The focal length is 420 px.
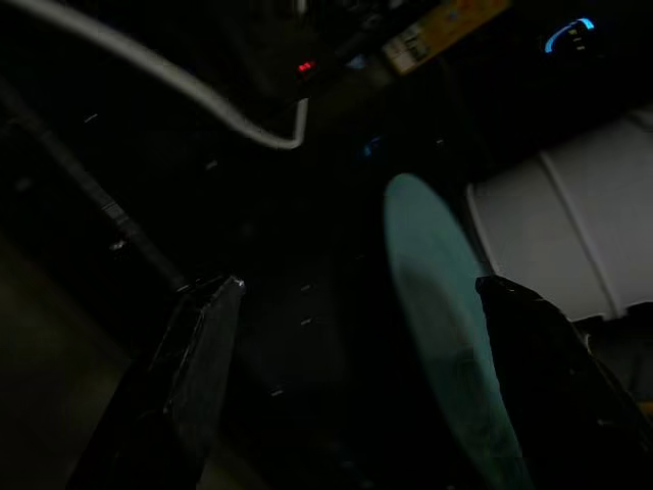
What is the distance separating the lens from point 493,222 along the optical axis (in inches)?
19.41

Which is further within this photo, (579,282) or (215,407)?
(579,282)

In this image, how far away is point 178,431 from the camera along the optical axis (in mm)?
66

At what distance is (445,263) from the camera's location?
1.031 ft

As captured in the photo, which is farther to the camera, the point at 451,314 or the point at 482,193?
the point at 482,193

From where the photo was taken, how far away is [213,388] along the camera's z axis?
0.084m

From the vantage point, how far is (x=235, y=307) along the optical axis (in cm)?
10.6

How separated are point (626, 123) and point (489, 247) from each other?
0.198m

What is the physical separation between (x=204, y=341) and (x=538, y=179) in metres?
0.489

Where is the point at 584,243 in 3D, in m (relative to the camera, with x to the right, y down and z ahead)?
(0.270, 0.002, 0.437)

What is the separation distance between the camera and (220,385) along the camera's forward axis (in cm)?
8.9

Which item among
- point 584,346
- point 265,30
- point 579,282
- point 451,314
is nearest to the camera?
point 584,346

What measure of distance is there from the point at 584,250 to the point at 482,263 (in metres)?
0.105

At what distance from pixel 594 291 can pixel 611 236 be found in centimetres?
6.2

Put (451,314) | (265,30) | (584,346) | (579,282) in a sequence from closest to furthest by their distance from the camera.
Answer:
(584,346) < (265,30) < (451,314) < (579,282)

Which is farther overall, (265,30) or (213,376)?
(265,30)

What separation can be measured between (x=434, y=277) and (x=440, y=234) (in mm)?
67

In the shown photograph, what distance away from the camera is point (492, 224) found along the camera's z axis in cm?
49.3

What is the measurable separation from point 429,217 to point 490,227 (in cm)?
20.4

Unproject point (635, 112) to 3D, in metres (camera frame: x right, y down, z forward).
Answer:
(0.340, -0.143, 0.458)

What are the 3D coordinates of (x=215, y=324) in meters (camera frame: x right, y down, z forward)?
(-0.024, 0.018, 0.088)

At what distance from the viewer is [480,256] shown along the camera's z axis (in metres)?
0.493

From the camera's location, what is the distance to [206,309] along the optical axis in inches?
3.30
